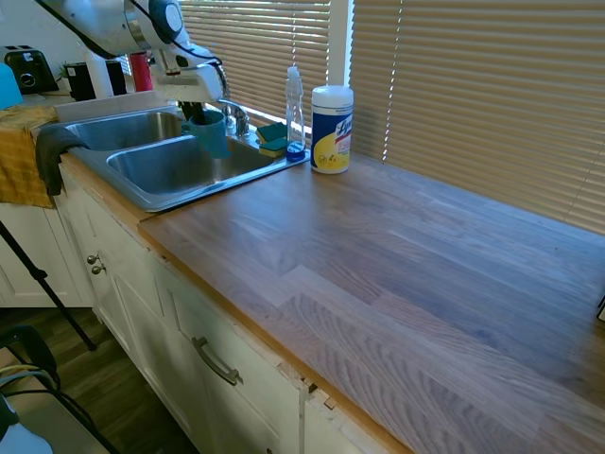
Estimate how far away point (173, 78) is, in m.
0.85
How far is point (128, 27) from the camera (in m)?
0.68
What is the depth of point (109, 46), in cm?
70.3
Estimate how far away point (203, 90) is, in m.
0.82
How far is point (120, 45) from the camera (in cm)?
70.3
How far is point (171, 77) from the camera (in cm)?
85.5
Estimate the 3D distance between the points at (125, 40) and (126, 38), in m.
0.005
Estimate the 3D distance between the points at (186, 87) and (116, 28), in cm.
18.7
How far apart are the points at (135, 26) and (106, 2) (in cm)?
7.1
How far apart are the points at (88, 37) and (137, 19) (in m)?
0.10
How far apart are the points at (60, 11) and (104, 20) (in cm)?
9.6
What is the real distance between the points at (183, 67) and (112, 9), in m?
0.16
